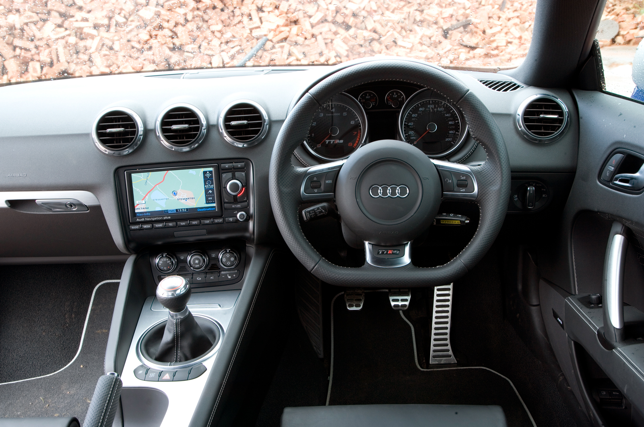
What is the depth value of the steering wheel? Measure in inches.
32.9 inches.
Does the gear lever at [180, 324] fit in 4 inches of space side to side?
Yes.
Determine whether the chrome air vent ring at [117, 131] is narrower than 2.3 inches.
No.
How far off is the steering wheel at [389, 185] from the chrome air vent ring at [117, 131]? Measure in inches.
18.2 inches.
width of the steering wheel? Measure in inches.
13.3 inches.
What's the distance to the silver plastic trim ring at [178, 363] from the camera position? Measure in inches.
35.8 inches.
